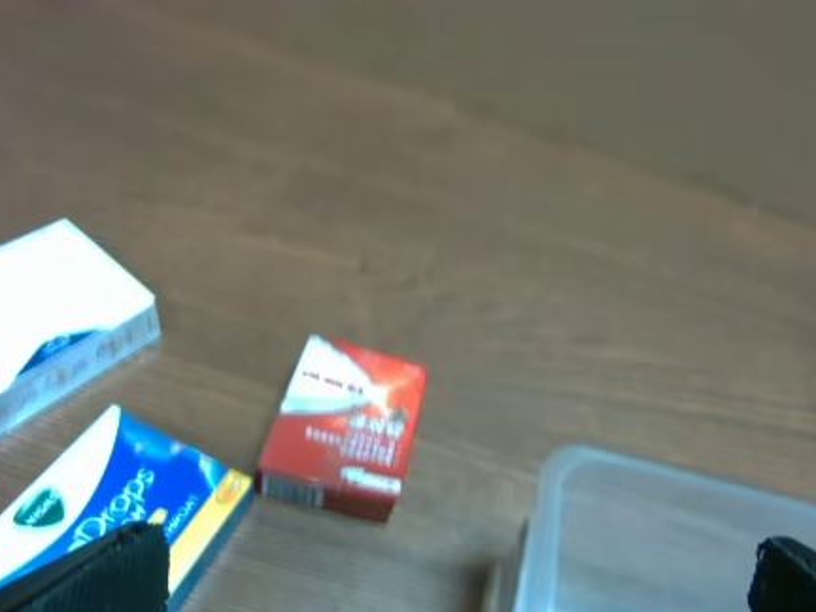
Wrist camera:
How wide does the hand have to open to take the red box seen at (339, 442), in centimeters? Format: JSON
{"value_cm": 6.9}
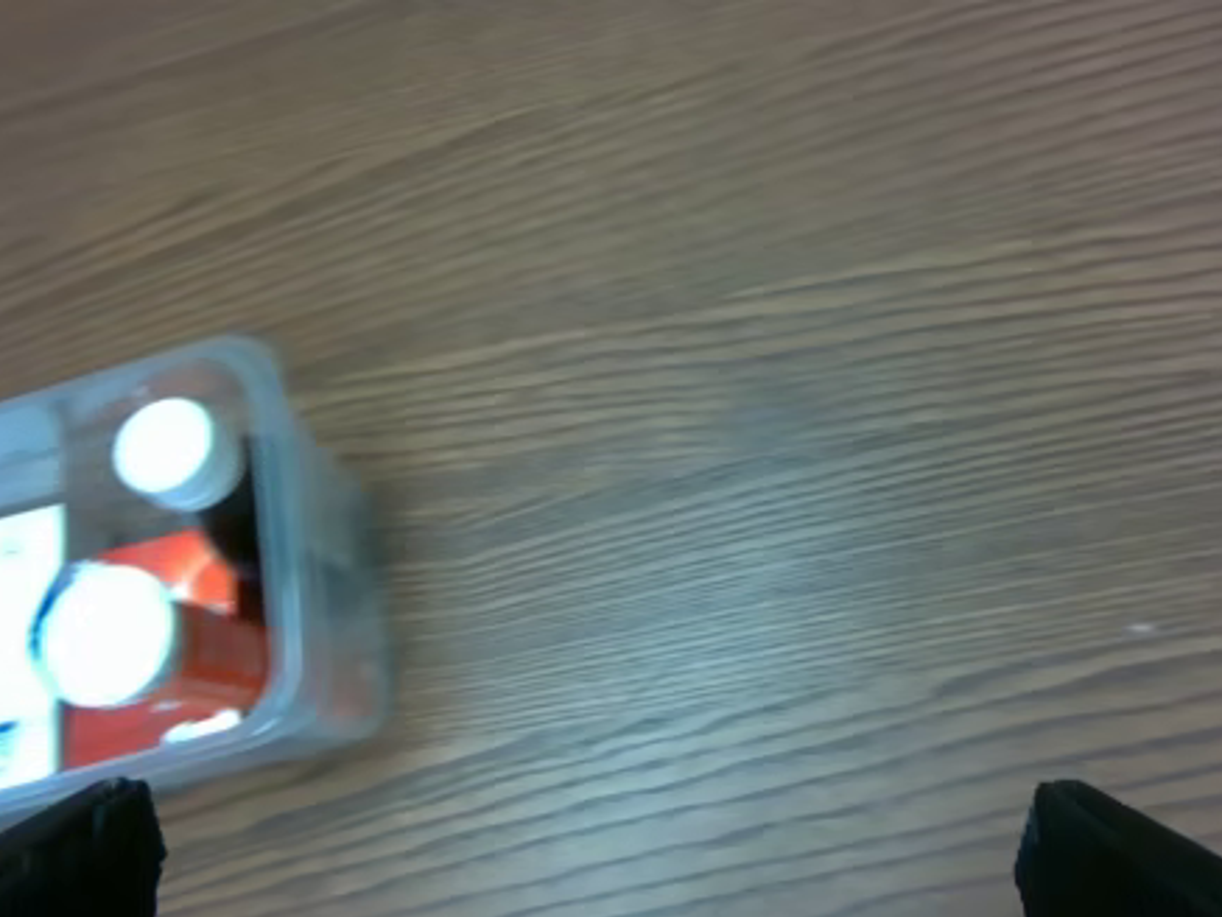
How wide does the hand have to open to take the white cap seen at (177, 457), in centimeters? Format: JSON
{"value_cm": 3.6}
